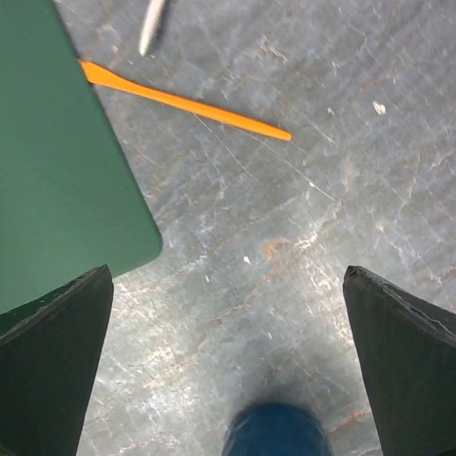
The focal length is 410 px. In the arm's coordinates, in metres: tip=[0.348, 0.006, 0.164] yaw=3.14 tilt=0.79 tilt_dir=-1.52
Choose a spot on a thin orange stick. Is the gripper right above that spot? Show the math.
Thin orange stick: pixel (101, 76)
Where the gripper would land: (240, 231)
Gap right in the image ≈ -0.100 m
Gap up in the image ≈ 0.112 m
Image right, in the arm's axes = (cos(yaw), sin(yaw)) = (cos(3.14), sin(3.14)) = (-1.000, 0.002)
Image up, in the arm's axes = (-sin(yaw), cos(yaw)) = (-0.002, -1.000)
Move = gap right × image right + gap up × image up = -0.100 × (-1.000, 0.002) + 0.112 × (-0.002, -1.000) = (0.100, -0.112) m
Target = tip + move = (0.348, 0.006) + (0.100, -0.112) = (0.448, -0.106) m
Length of the move = √(0.100² + (-0.112)²) = 0.150 m
Lined up (within 0.02 m)? 0.150 ≥ 0.02, so no
